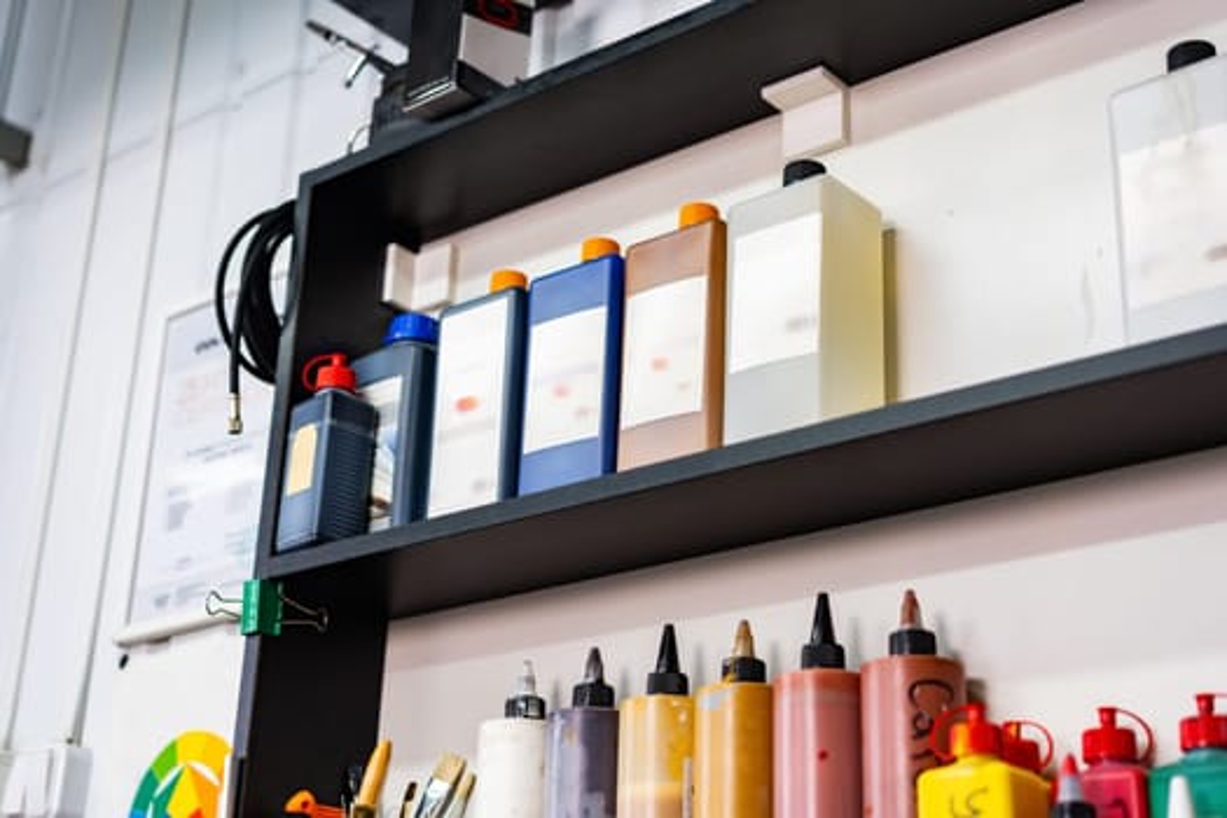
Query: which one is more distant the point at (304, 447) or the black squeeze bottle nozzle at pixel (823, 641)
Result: The point at (304, 447).
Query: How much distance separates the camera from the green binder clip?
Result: 8 feet.
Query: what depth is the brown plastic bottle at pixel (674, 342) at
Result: 7 feet.
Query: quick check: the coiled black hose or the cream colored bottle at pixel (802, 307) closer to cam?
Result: The cream colored bottle.
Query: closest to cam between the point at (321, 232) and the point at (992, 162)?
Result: The point at (992, 162).
